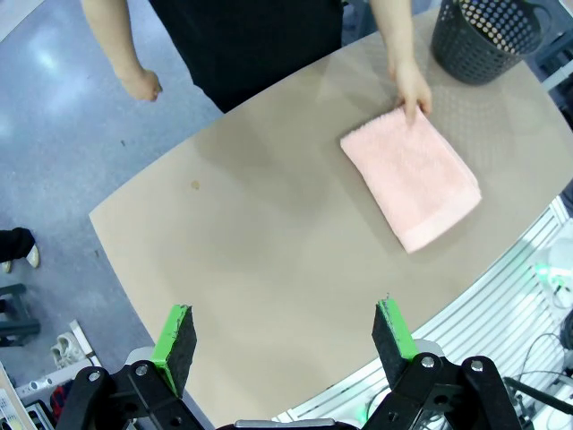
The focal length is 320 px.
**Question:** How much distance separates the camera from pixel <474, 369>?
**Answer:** about 0.082 m

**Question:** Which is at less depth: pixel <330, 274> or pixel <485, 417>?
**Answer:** pixel <485, 417>

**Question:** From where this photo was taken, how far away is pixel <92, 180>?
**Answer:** about 1.616 m

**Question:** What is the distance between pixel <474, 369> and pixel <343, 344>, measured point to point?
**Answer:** about 0.568 m

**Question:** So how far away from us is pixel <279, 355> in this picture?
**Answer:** about 0.613 m

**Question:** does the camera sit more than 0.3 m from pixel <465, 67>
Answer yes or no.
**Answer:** yes

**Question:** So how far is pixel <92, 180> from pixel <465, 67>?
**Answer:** about 1.818 m

